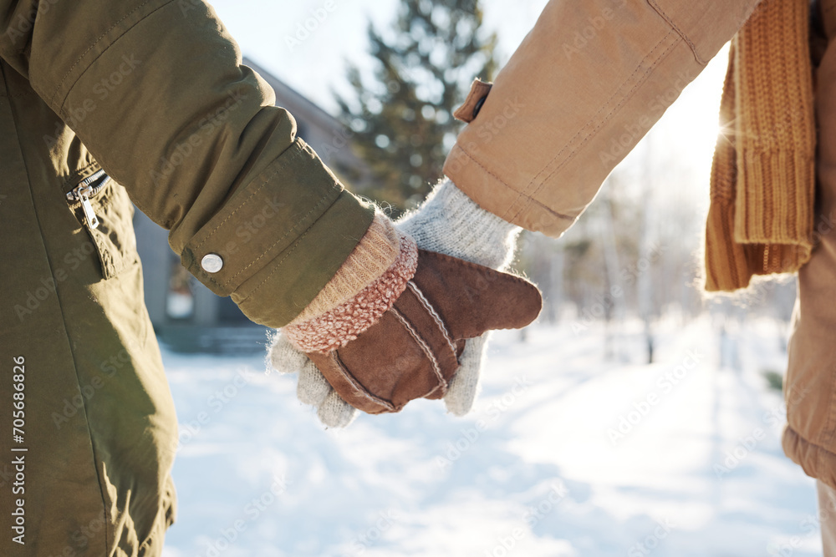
(1) I need to know which of the cream ribbed knit cuff near (x=461, y=229) and the knit mitten cuff near (x=357, y=306) is farther from the camera.
Solution: the cream ribbed knit cuff
(2) How far off is the knit mitten cuff near (x=357, y=306) from the brown suede mitten near (x=425, y=333)?
Solution: about 0.058 meters
(3) how far between the jacket cuff near (x=278, y=238) and the cream ribbed knit cuff near (x=461, y=229)
Solution: about 0.163 meters
(4) Tell me how far into the scene the jacket cuff near (x=278, y=238) sits, measured from the camera.
Solution: about 0.383 meters
